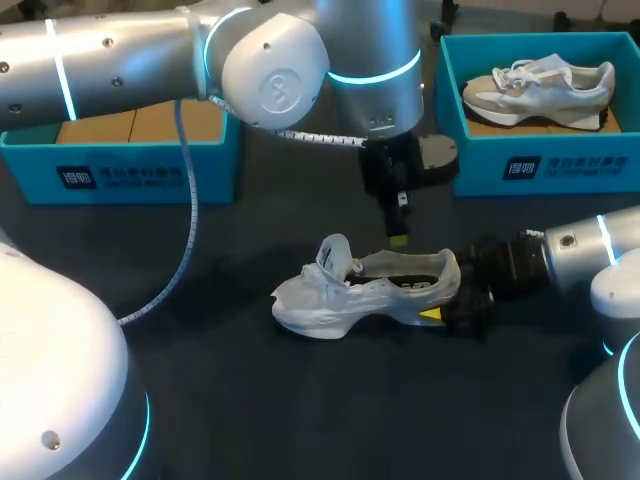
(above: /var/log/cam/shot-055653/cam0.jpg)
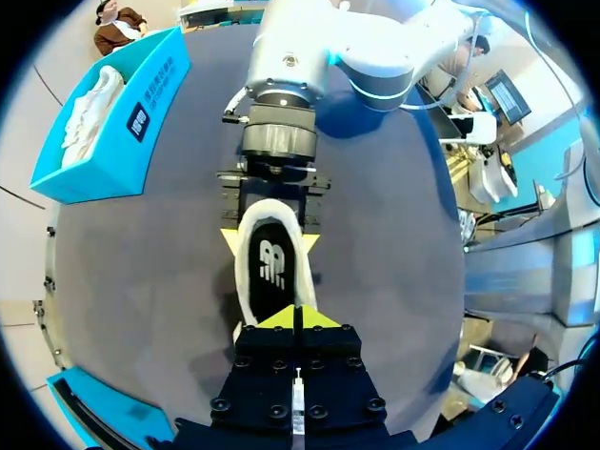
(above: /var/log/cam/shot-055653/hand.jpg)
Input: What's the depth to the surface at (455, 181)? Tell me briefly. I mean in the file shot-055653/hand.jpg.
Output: 137.8 centimetres or so.
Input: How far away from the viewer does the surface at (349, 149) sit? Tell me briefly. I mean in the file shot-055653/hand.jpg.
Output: The surface at (349, 149) sits about 34.0 centimetres away.
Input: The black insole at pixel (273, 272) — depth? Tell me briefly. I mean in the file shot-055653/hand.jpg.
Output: Roughly 23.9 centimetres from the viewpoint.
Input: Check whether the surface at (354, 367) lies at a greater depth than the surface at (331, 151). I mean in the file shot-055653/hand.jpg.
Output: No
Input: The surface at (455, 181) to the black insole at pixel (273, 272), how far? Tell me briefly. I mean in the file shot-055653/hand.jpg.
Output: 187.8 centimetres or so.
